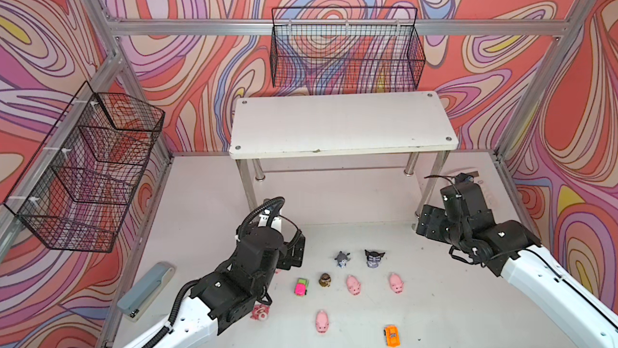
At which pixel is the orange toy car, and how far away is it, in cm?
(390, 332), 82.4 cm
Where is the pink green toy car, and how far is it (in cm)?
(300, 286), 89.8 cm
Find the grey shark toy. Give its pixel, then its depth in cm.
(342, 259), 93.7 cm
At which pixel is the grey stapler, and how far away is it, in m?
(149, 287), 0.870 m
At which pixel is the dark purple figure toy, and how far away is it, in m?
(373, 258), 0.918 m
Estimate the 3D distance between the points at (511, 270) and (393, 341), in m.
0.397
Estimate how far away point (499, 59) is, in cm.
101.0
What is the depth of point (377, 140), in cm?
77.9
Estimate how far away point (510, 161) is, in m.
1.232
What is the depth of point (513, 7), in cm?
90.4
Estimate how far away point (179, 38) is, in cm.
95.0
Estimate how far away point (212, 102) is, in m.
1.107
